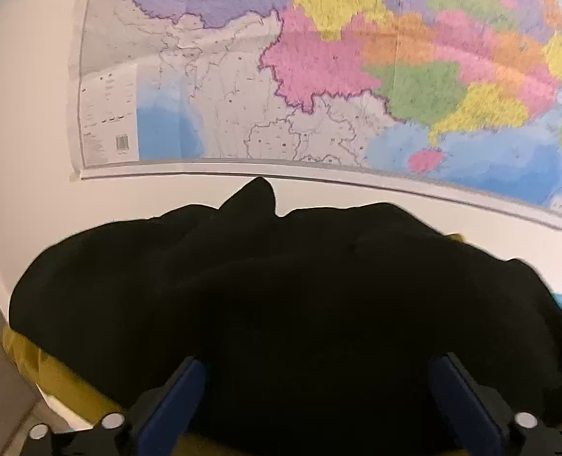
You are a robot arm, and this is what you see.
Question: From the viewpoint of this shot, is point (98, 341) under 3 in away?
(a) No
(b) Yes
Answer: a

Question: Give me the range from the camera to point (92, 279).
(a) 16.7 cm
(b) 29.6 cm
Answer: a

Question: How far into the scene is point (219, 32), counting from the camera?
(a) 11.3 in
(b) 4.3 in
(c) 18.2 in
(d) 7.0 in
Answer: a

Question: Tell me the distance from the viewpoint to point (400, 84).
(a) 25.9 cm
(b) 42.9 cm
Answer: a

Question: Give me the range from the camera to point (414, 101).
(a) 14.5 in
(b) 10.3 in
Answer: b

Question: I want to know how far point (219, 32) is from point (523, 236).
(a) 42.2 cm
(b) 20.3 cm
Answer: a

